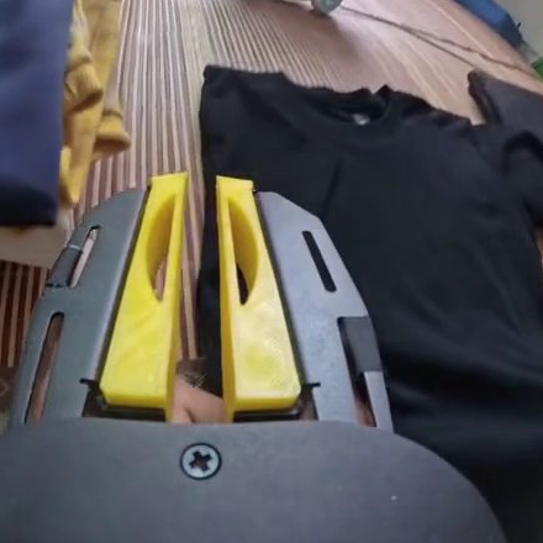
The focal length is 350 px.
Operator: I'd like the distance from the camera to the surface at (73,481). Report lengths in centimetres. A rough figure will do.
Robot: About 5 centimetres.
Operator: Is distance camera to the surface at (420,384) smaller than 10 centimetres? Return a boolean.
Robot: False
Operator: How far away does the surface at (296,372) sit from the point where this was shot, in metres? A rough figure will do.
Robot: Maybe 0.07 metres.
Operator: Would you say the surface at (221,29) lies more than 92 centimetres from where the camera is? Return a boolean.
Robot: False
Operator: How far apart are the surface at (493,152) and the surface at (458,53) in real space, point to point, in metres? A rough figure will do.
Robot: About 0.50 metres apart.
